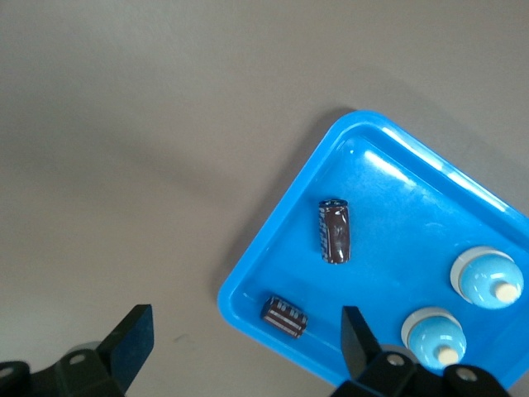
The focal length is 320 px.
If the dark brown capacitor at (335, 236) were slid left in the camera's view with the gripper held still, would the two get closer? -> yes
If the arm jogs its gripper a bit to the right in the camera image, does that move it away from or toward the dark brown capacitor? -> toward
